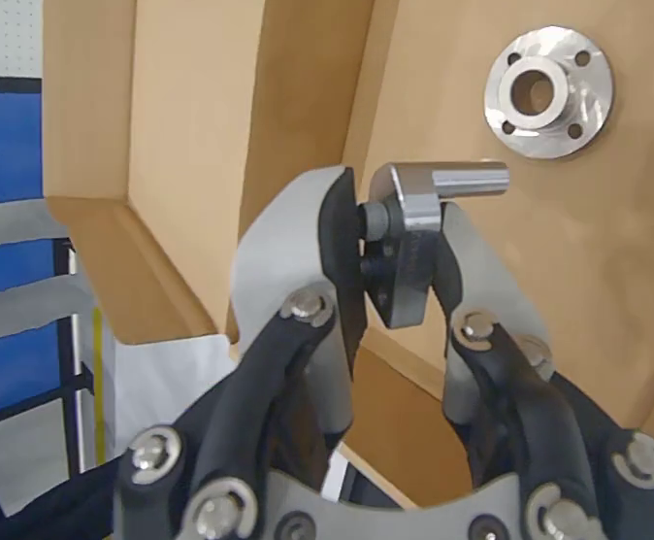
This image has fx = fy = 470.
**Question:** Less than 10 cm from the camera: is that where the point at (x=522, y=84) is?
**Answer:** no

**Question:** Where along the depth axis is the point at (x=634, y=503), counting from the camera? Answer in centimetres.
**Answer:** roughly 6.7 cm

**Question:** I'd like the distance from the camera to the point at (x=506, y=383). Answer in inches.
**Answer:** roughly 3.2 in

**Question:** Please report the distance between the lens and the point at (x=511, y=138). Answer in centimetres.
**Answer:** roughly 19.9 cm

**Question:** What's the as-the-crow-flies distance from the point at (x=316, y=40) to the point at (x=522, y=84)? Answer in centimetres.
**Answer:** roughly 10.5 cm

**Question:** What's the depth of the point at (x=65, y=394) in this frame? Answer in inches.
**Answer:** roughly 100.2 in

